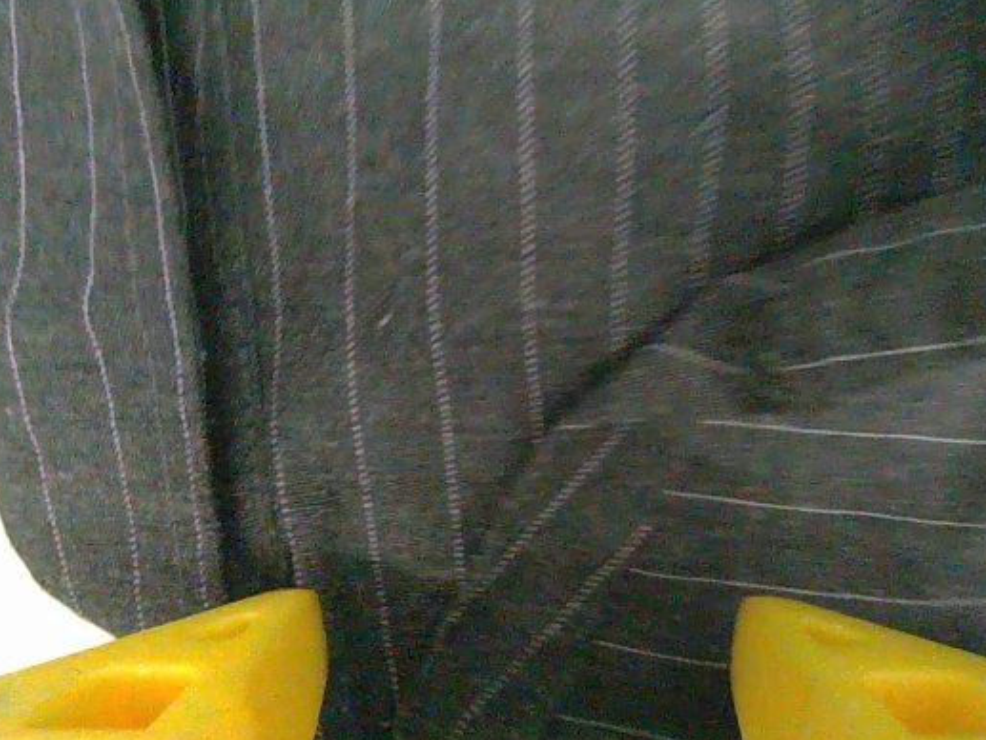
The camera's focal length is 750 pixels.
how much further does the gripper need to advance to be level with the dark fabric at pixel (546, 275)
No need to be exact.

Measured along the approach axis, the fingertips are short of the dark fabric by 2 cm.

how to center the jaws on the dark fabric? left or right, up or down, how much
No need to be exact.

To aim the arm at the dark fabric, jog it 0 cm to the right and 4 cm up.

